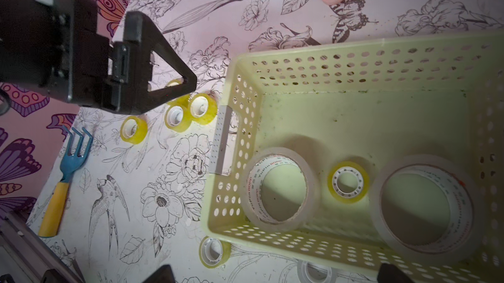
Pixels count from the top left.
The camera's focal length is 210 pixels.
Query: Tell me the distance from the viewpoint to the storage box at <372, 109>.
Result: About 28.7 cm.
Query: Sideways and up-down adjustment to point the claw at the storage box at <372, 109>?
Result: Correction is 12.6 cm right and 1.3 cm up.
